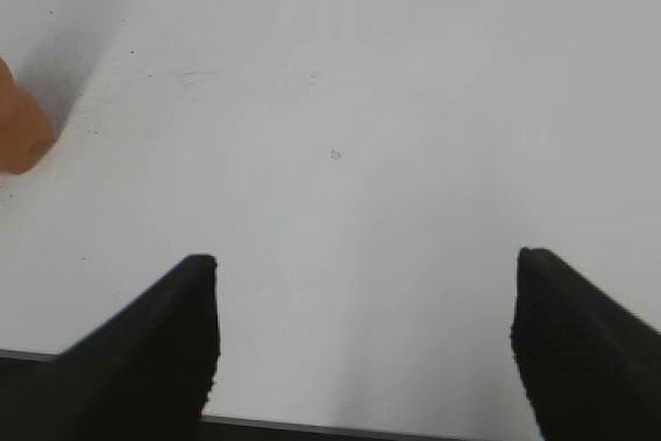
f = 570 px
<question>How far does the TCP still need to travel forward to reach the level of the bottle near x=21, y=129?</question>
<answer>Around 275 mm</answer>
<question>How far do I shift left or right to line up with the bottle near x=21, y=129?</question>
<answer>Left 231 mm</answer>
